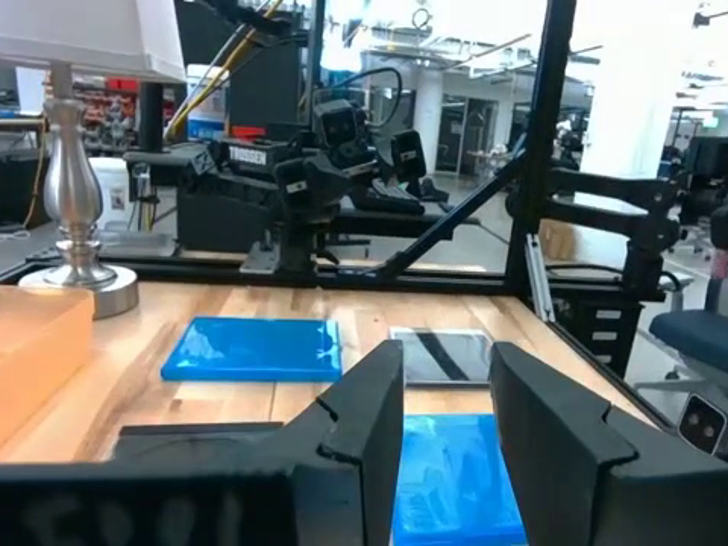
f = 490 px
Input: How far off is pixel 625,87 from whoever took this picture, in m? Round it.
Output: Estimated at 3.15 m.
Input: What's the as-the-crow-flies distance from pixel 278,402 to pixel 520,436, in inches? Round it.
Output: That's roughly 14 in.
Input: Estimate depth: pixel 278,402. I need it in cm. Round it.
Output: Close to 42 cm.
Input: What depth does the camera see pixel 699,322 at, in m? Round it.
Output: 1.41 m.
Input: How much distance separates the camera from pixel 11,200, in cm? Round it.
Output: It's about 340 cm away.
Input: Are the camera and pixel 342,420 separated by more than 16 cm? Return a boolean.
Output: False
